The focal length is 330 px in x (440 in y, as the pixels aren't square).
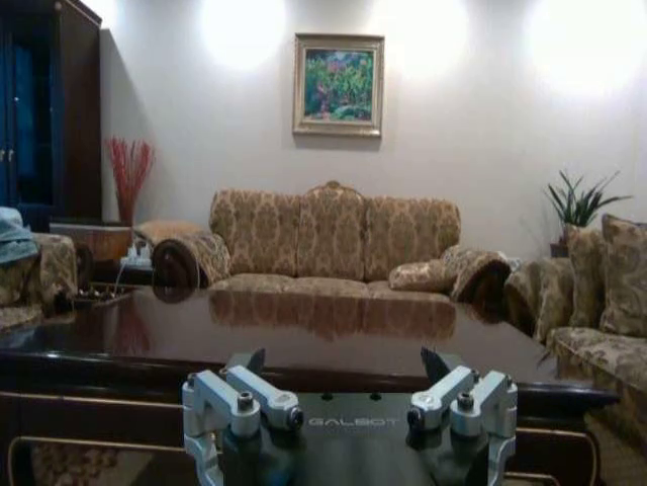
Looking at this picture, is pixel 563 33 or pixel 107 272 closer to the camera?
pixel 107 272

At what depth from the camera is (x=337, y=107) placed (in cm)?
291.5

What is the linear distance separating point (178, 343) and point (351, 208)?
1.852 meters

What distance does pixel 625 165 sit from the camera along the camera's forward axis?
2809 mm

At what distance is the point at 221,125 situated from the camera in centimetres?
295.7

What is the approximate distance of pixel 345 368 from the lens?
872mm

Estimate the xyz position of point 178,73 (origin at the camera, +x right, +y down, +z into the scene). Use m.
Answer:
(-1.337, -1.177, 2.949)

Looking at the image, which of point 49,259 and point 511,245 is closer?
point 49,259

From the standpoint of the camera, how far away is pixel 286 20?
2890 mm

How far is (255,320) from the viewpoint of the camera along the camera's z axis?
4.095 feet

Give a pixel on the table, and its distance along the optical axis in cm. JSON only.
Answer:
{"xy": [334, 330], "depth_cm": 116.6}

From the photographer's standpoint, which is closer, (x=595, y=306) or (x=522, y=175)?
(x=595, y=306)

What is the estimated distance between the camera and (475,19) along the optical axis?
2814 mm

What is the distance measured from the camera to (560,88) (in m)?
2.808

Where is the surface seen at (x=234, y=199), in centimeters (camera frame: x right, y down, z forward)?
(-76.0, -29.3, 269.5)

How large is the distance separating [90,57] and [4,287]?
2.039 meters

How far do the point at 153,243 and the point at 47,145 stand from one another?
1218 mm

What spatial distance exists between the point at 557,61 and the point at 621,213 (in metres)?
1.115
